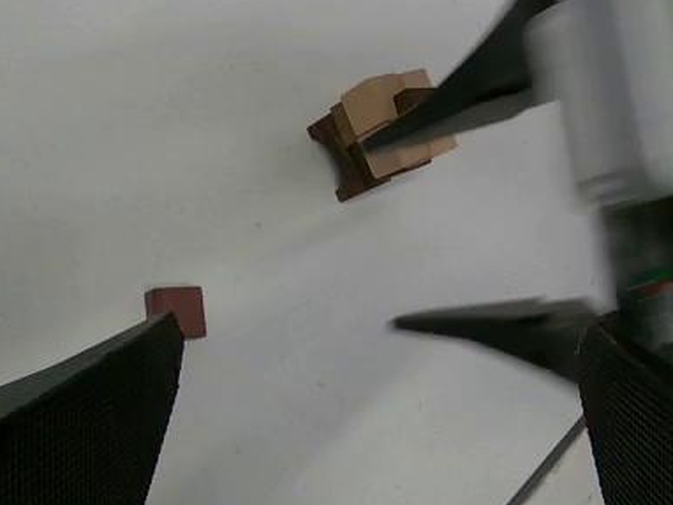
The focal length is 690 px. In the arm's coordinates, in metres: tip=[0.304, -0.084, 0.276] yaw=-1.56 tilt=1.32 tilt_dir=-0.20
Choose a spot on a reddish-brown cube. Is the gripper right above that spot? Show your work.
Reddish-brown cube: pixel (187, 300)
Spot straight below the gripper: (50, 423)
Error right in the image: about 0.057 m
Error up in the image: about 0.073 m
Image right, in the arm's axes = (cos(yaw), sin(yaw)) = (cos(-1.56), sin(-1.56)) = (0.011, -1.000)
Image up, in the arm's axes = (-sin(yaw), cos(yaw)) = (1.000, 0.011)
Move = error right * image right + error up * image up = 0.057 * (0.011, -1.000) + 0.073 * (1.000, 0.011) = (0.074, -0.056) m
New position = tip + move = (0.304, -0.084) + (0.074, -0.056) = (0.378, -0.140) m
Distance to move = sqrt(0.074^2 + (-0.056)^2) = 0.093 m
Lined up (within 0.02 m)? 0.093 >= 0.02, so no
